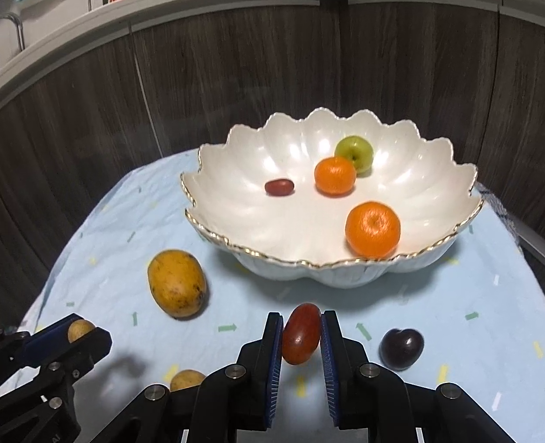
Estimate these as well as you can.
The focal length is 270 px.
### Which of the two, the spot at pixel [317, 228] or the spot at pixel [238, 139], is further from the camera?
The spot at pixel [238, 139] is further.

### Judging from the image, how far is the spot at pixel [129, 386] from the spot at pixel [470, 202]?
I'd say 308mm.

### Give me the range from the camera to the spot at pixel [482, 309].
Looks like 155mm.

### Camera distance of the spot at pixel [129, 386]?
Depth: 154mm.

